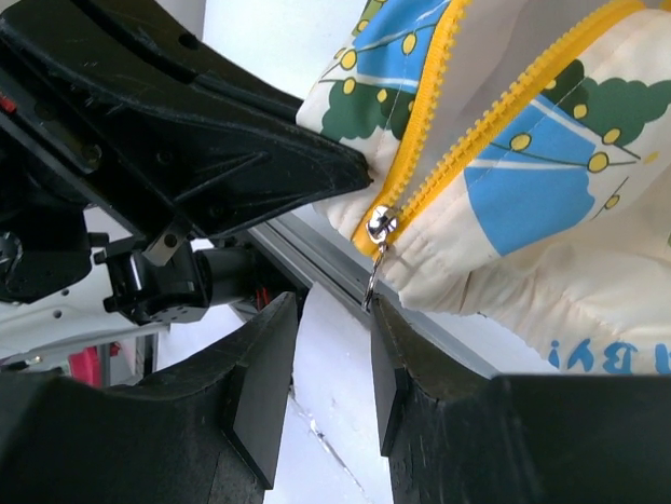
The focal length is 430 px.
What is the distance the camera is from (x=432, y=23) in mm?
111

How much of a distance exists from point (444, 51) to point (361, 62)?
0.025m

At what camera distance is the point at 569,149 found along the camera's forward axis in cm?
11.2

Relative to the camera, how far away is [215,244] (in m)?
0.538

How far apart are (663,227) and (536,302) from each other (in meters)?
0.061

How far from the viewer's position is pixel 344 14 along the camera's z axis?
347 millimetres

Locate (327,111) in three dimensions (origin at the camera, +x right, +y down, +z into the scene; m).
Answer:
(-0.002, -0.043, 0.131)

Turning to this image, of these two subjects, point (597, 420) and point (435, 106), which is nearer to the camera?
point (597, 420)

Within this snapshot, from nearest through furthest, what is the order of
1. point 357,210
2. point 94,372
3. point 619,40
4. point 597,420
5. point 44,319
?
point 597,420 → point 619,40 → point 357,210 → point 44,319 → point 94,372

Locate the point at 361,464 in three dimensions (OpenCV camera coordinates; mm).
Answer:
(24, 188, 374)

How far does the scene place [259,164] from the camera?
15.5 centimetres

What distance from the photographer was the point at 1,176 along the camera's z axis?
201 millimetres

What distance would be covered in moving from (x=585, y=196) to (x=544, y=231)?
0.047 feet

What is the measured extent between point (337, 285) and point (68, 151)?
0.264 metres

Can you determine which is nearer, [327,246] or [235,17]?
[327,246]

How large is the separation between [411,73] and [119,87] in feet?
0.302

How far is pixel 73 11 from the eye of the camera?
5.31 inches

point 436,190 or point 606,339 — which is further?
point 606,339

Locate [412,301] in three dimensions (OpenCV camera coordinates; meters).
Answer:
(0.028, 0.018, 0.151)

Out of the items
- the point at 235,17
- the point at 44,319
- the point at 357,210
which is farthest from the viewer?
the point at 235,17

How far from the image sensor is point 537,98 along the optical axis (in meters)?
0.110

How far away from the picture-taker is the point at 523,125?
0.371ft

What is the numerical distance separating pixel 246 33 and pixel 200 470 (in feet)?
1.671
